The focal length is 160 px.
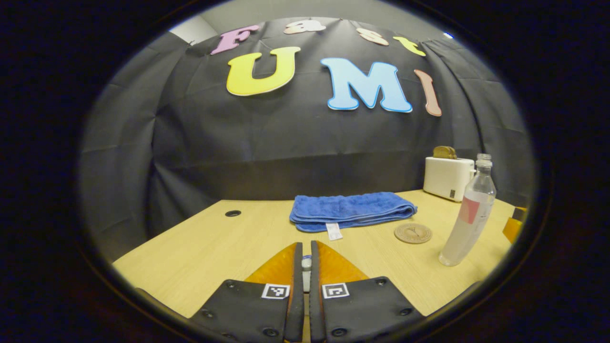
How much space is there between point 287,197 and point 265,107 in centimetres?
42.3

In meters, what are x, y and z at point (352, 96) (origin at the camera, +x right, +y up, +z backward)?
(0.192, 0.368, -0.525)

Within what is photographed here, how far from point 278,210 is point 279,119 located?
1.266ft

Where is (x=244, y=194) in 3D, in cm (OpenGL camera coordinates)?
(-26.6, -8.8, -62.3)

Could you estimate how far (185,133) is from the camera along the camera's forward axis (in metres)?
0.519

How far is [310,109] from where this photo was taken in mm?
540

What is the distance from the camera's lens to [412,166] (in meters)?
0.569

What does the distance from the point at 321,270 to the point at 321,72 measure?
0.717 m

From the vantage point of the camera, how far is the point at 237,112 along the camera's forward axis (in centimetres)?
52.8

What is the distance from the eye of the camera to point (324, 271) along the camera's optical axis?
0.269 ft

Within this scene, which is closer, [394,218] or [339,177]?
[394,218]

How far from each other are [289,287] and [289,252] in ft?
0.157

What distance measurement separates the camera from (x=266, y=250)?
0.279 meters

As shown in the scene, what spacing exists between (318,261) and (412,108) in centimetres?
76.5

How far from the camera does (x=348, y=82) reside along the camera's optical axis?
1.687 ft

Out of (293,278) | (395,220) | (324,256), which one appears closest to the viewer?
(293,278)

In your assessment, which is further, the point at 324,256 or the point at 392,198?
the point at 392,198

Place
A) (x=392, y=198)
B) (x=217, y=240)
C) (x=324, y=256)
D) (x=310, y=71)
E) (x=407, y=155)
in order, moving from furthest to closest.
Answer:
(x=407, y=155) > (x=310, y=71) > (x=392, y=198) > (x=217, y=240) > (x=324, y=256)

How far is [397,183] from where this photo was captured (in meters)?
0.591

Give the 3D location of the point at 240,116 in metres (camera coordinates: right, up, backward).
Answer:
(-0.263, 0.273, -0.532)

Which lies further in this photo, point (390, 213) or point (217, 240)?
point (390, 213)

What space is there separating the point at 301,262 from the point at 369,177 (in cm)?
56.9

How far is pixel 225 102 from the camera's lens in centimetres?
51.1
